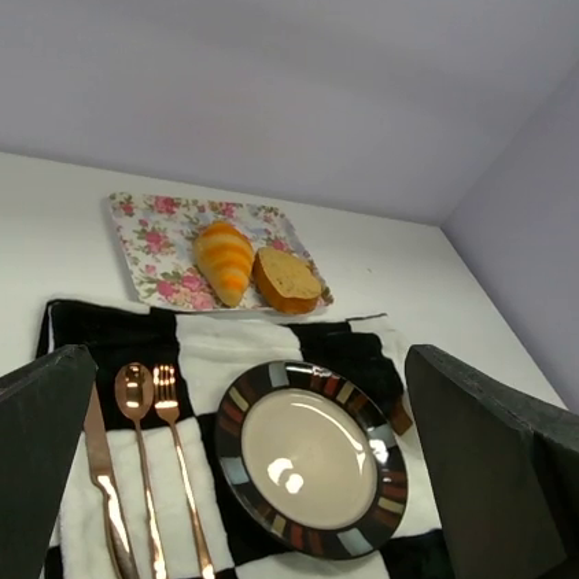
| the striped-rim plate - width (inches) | 8.7 |
